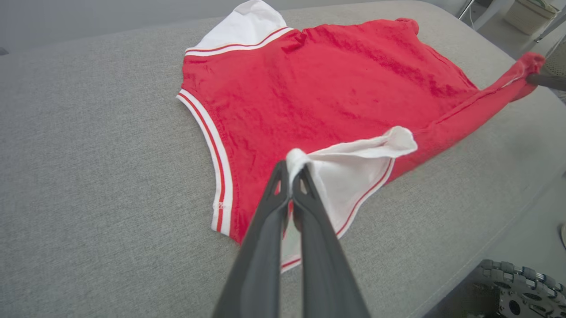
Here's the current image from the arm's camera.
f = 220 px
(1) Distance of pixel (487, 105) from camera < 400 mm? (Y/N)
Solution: Y
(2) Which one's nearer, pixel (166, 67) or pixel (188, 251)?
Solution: Pixel (188, 251)
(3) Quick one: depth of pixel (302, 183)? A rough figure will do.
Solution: Approximately 90 mm
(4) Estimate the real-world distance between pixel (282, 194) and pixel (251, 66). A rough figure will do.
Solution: Approximately 241 mm
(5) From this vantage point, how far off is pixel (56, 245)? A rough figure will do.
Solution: Approximately 162 mm
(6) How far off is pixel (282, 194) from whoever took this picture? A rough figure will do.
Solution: Approximately 82 mm
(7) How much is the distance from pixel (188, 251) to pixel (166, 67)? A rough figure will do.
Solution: Approximately 226 mm
